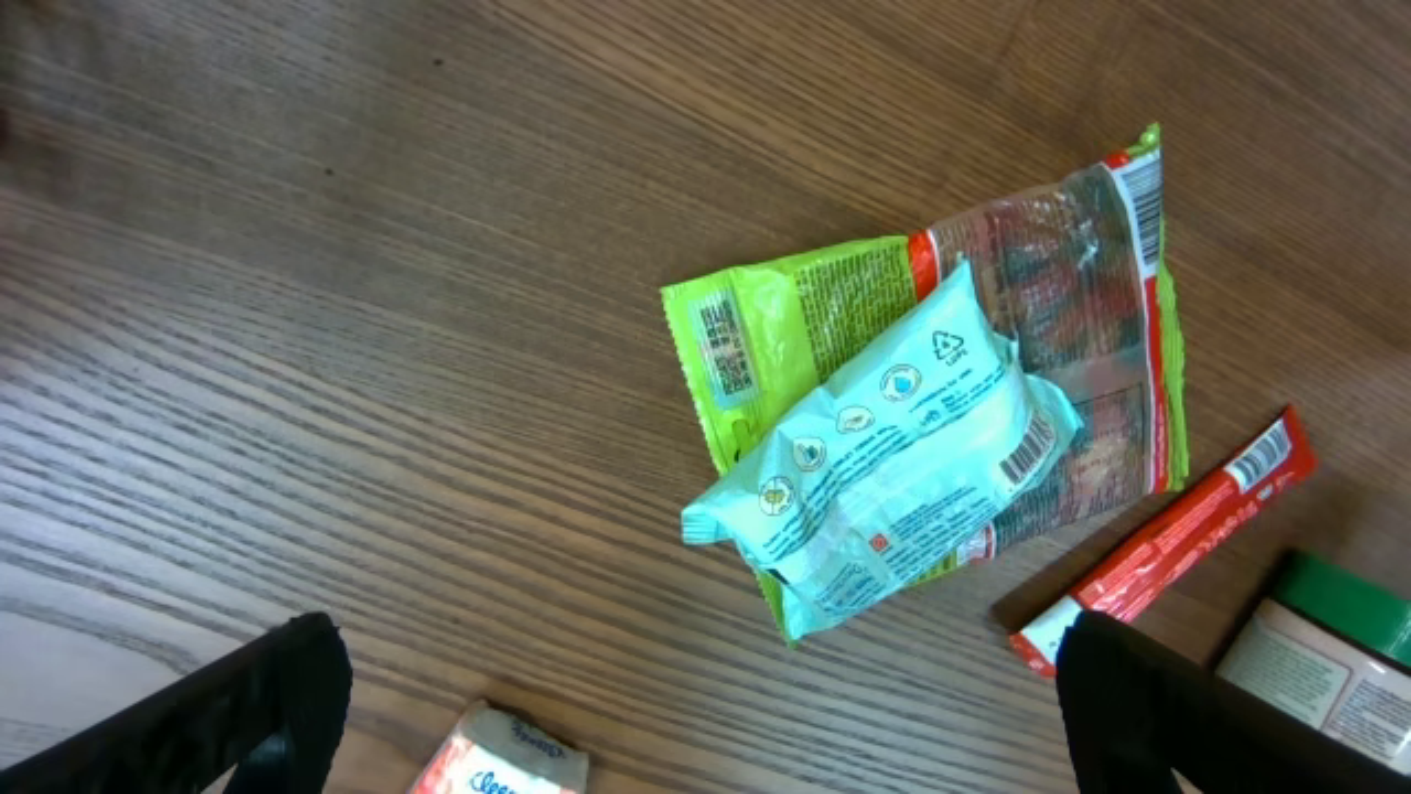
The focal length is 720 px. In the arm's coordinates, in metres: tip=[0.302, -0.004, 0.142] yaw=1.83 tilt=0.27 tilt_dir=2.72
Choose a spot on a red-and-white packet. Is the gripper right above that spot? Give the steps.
Red-and-white packet: at (1275, 462)
Spot straight below the gripper: (627, 385)
Error right in the image ~ 0.267 m
Error up in the image ~ -0.039 m
Image right, in the arm's axes = (cos(yaw), sin(yaw)) = (cos(1.83), sin(1.83)) = (-0.256, 0.967)
Image up, in the arm's axes = (-sin(yaw), cos(yaw)) = (-0.967, -0.256)
Move = error right * image right + error up * image up = 0.267 * (-0.256, 0.967) + (-0.039) * (-0.967, -0.256) = (-0.031, 0.268) m
New position = tip + move = (0.302, -0.004) + (-0.031, 0.268) = (0.271, 0.264) m
Length of the move = sqrt((-0.031)**2 + 0.268**2) = 0.270 m
Lined up (within 0.02 m)? 0.270 >= 0.02, so no
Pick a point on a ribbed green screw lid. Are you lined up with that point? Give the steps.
Ribbed green screw lid: at (1345, 603)
Spot straight below the gripper: (627, 385)
Error right in the image ~ 0.278 m
Error up in the image ~ -0.087 m
Image right, in the arm's axes = (cos(yaw), sin(yaw)) = (cos(1.83), sin(1.83)) = (-0.256, 0.967)
Image up, in the arm's axes = (-sin(yaw), cos(yaw)) = (-0.967, -0.256)
Move = error right * image right + error up * image up = 0.278 * (-0.256, 0.967) + (-0.087) * (-0.967, -0.256) = (0.013, 0.291) m
New position = tip + move = (0.302, -0.004) + (0.013, 0.291) = (0.315, 0.287) m
Length of the move = sqrt(0.013**2 + 0.291**2) = 0.291 m
Lined up (within 0.02 m)? 0.291 >= 0.02, so no
